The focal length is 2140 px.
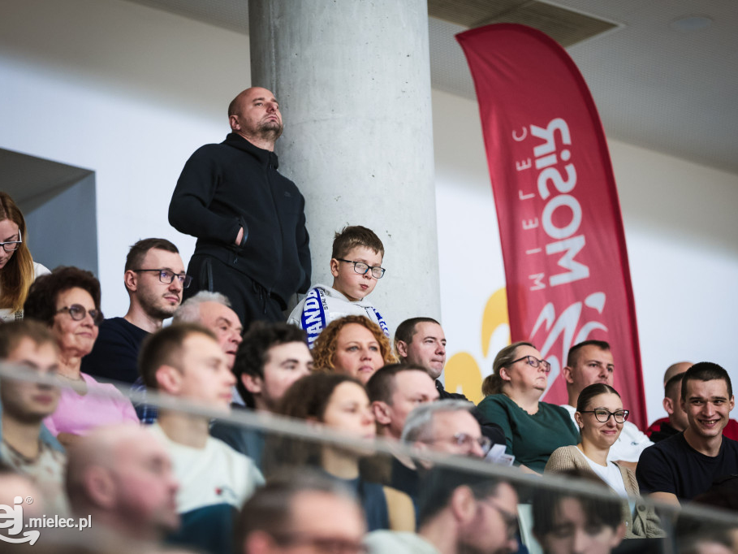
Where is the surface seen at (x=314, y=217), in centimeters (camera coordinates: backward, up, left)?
(-869, 24, 22)

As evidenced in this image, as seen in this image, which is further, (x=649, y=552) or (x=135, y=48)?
(x=135, y=48)

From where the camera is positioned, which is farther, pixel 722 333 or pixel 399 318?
pixel 722 333

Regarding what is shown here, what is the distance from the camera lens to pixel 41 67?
11.9m

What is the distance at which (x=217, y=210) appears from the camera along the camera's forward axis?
26.5 ft

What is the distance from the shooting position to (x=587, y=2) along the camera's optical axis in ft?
45.3

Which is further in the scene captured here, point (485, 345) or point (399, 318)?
point (485, 345)

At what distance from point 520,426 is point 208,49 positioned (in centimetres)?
557

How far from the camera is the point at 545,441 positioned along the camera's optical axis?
8.66 m

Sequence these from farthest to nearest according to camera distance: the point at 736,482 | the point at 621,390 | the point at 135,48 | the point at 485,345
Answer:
the point at 485,345 → the point at 135,48 → the point at 621,390 → the point at 736,482

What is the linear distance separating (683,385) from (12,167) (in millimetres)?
4796

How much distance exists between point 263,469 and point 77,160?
9.10m

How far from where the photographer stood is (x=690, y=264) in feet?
62.2

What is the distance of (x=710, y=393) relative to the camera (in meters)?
8.38

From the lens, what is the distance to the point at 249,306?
307 inches

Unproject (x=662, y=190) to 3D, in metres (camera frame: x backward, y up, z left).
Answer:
(-18.75, 0.76, -2.58)

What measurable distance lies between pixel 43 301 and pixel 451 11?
27.4 ft

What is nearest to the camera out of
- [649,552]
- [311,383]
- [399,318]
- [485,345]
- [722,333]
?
[649,552]

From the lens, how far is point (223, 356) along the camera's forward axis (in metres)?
4.67

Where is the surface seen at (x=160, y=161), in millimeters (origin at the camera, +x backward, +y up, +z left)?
(-12773, 691, 1246)

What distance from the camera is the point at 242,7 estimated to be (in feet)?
44.0

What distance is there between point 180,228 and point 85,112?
15.3ft

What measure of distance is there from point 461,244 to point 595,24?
2.24 metres
